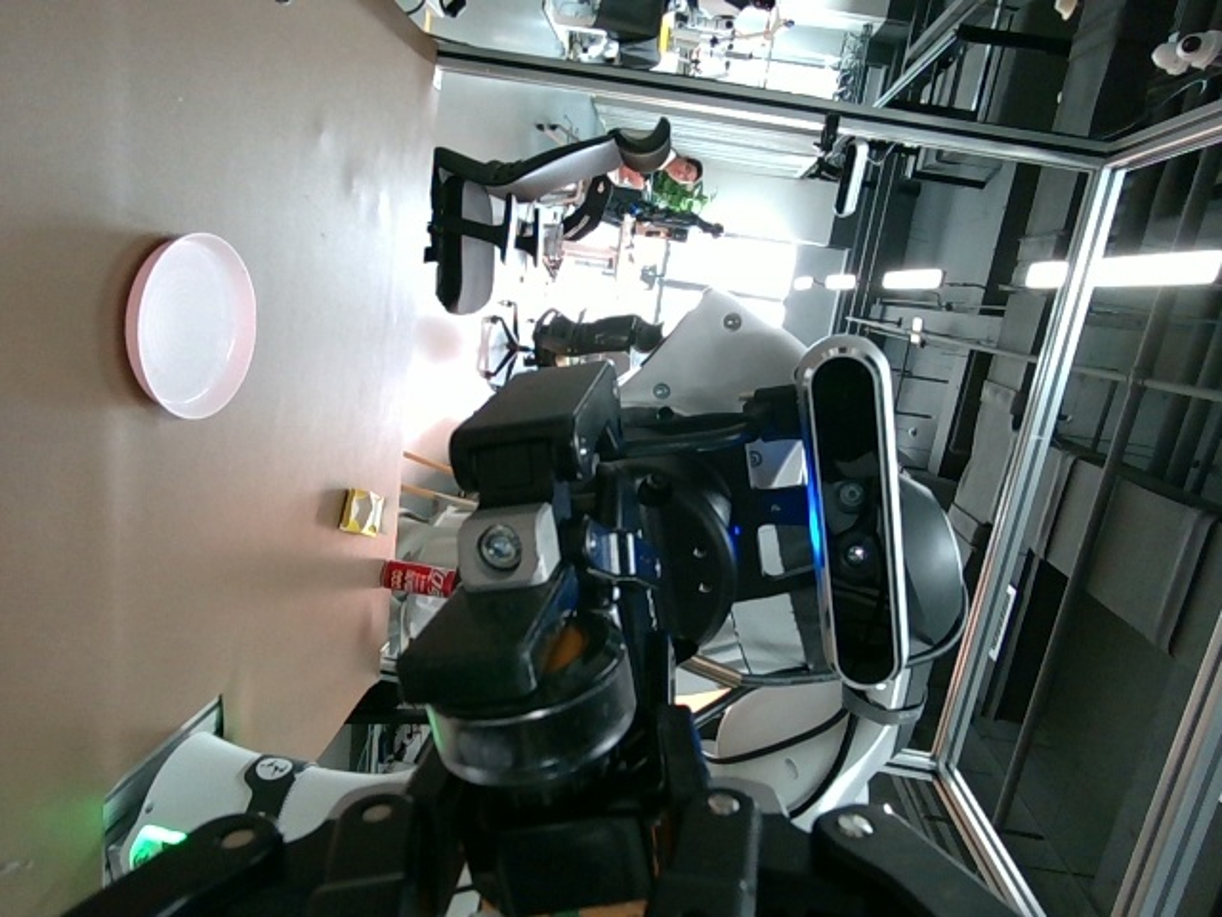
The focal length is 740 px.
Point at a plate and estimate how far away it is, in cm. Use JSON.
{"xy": [193, 295], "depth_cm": 73.6}
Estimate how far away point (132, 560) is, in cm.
73.0
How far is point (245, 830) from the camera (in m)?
0.111
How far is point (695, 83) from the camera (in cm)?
143.1
